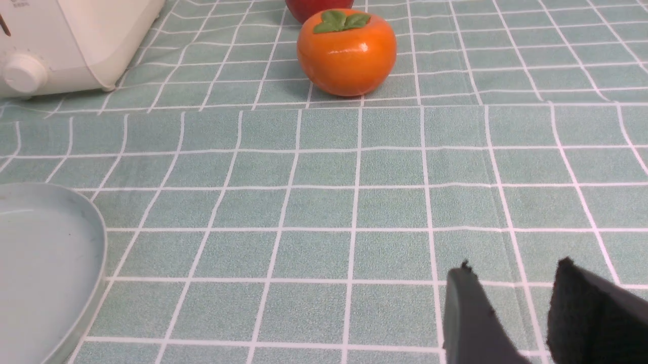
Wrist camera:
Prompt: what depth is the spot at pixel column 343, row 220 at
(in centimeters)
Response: roughly 29.6 cm

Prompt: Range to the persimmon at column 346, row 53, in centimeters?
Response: roughly 36.2 cm

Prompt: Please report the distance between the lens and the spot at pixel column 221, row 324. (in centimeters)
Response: roughly 24.9 cm

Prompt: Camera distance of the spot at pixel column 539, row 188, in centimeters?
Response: roughly 30.0 cm

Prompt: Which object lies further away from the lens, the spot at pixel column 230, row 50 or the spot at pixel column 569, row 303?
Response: the spot at pixel column 230, row 50

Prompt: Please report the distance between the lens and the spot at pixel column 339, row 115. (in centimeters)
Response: roughly 36.6 cm

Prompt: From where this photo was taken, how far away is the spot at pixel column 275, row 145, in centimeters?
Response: roughly 35.5 cm

